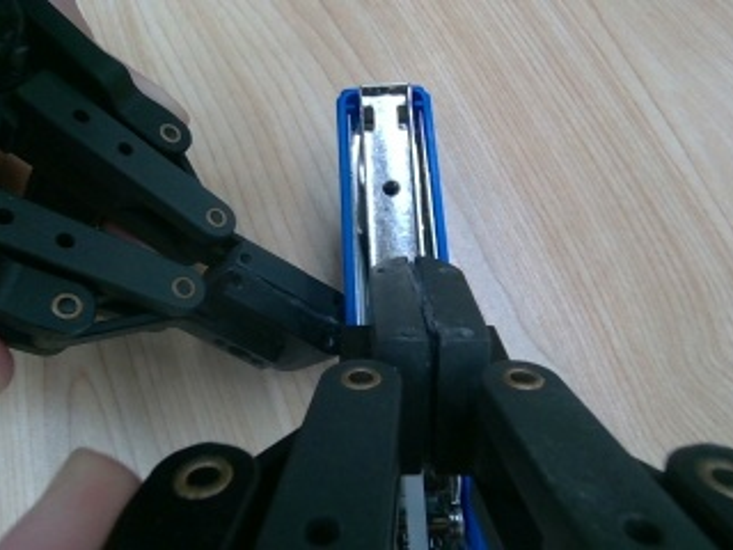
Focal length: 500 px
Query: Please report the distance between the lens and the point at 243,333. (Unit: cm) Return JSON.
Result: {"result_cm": 11.6}
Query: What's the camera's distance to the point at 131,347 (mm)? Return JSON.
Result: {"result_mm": 148}
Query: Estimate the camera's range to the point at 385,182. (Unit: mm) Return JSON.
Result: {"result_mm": 104}
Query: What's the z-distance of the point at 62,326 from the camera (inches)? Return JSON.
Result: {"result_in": 3.5}
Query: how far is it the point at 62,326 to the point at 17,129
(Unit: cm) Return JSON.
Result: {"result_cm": 4.4}
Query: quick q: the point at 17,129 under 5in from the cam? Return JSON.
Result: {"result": true}
